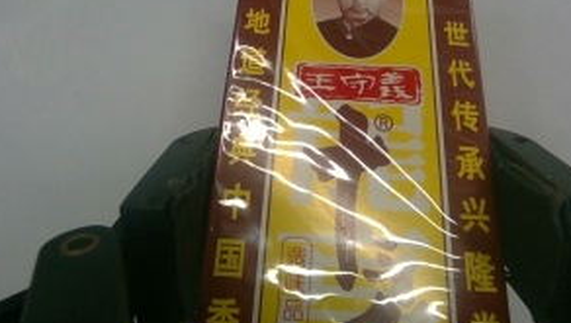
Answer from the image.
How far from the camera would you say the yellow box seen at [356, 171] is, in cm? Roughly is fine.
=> Approx. 8 centimetres.
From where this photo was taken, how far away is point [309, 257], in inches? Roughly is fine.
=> Approx. 3 inches.
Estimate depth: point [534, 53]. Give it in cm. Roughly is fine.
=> Approx. 14 centimetres.
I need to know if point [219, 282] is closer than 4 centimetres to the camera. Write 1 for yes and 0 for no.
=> 0
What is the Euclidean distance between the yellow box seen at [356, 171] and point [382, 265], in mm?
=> Approx. 18 millimetres.
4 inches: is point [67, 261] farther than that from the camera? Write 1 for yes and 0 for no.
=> 0
